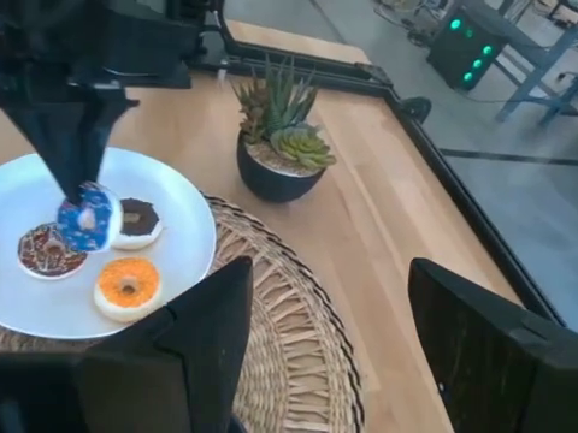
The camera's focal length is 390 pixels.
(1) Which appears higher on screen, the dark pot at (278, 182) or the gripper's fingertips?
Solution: the dark pot at (278, 182)
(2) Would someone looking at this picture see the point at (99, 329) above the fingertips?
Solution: no
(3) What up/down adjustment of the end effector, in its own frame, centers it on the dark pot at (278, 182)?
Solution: down 56 mm
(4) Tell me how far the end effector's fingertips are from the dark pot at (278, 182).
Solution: ~306 mm
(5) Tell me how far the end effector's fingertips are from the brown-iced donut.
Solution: ~273 mm
